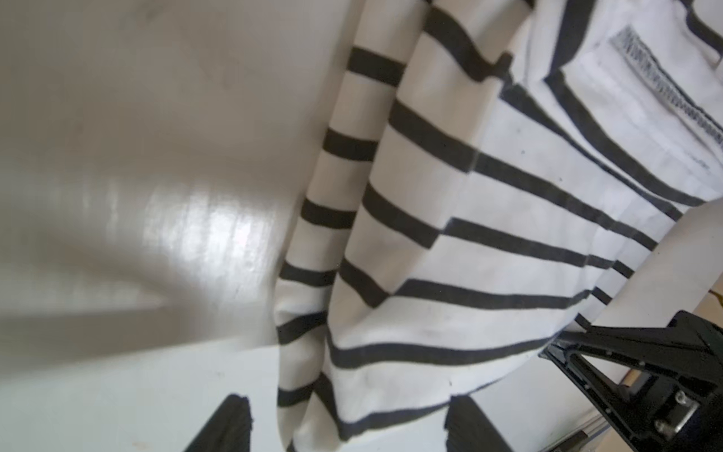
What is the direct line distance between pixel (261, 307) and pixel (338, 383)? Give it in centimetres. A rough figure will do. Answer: ~3 cm
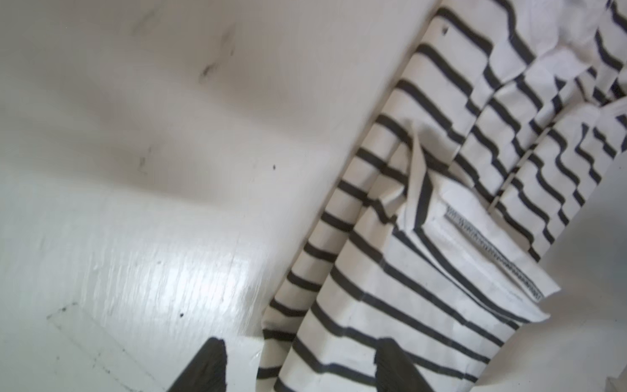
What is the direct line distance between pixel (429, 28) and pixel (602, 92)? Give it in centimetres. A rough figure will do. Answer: ~17 cm
